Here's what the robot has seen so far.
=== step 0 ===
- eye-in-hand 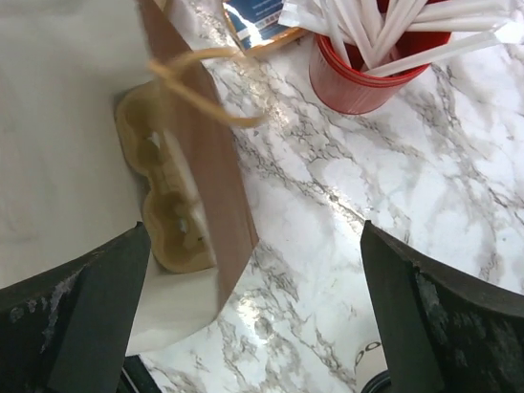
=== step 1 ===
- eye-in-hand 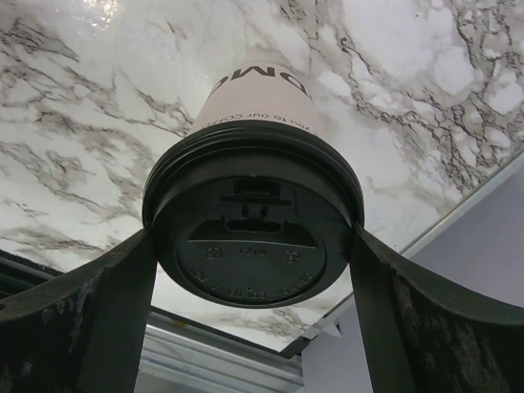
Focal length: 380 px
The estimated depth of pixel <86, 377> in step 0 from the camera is 101 millimetres.
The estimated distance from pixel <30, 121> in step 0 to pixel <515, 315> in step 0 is 298 millimetres.
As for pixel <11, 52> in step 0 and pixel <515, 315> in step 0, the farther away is pixel <11, 52> in step 0.
